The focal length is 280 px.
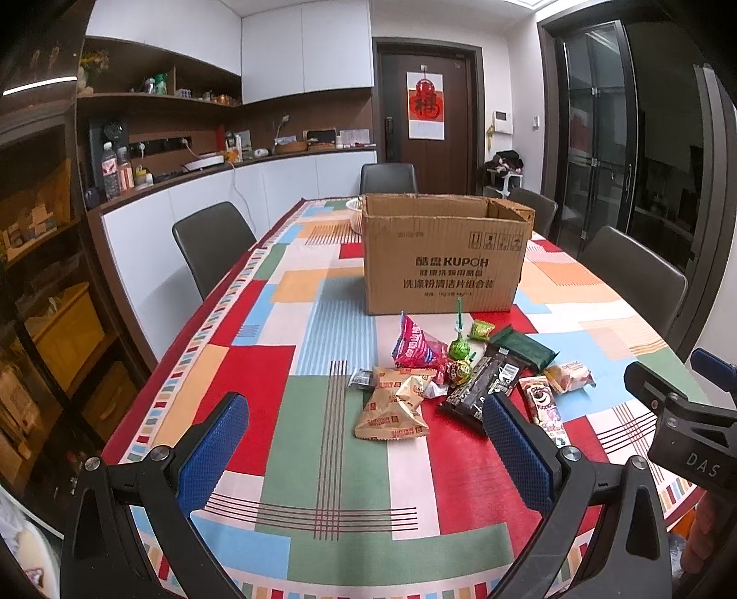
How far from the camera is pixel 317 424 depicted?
0.264 metres

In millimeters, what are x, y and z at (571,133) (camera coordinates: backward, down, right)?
(-1273, -1258, 1437)

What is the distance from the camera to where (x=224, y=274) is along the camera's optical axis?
88.7 cm

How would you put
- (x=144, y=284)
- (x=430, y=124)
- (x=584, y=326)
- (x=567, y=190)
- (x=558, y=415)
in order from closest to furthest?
(x=558, y=415), (x=584, y=326), (x=144, y=284), (x=567, y=190), (x=430, y=124)

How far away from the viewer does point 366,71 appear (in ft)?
4.900

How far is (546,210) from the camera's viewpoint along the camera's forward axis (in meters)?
0.792

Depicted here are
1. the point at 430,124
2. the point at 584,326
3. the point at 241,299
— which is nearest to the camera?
the point at 584,326

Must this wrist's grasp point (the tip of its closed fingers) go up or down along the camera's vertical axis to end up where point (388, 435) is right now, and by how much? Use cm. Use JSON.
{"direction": "down", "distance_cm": 7.5}

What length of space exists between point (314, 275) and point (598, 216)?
179.7cm

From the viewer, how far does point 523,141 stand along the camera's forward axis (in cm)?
179.1

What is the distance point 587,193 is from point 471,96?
1414mm

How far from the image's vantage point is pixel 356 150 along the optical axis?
1.867m

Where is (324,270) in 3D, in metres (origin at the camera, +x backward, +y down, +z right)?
(-0.563, -0.088, -0.082)

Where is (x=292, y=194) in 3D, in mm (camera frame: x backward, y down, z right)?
(-2029, -935, -572)

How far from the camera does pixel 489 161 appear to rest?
6.803 feet

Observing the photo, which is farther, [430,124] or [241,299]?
[430,124]

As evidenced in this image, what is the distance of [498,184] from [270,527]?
101.07 inches

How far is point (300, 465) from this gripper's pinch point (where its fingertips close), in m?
0.149

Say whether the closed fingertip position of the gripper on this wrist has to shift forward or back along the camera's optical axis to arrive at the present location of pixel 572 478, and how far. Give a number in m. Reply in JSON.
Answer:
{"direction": "back", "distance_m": 0.081}

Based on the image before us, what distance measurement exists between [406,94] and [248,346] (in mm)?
2607

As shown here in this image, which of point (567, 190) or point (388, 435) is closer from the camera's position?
point (388, 435)

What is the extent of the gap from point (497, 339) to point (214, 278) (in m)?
0.852

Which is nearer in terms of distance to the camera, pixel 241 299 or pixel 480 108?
pixel 241 299

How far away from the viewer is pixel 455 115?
204.1cm

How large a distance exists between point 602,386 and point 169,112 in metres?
2.248

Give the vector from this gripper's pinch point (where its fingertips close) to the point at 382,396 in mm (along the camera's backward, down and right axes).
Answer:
(-116, 40, 15)

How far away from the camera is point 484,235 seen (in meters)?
0.339
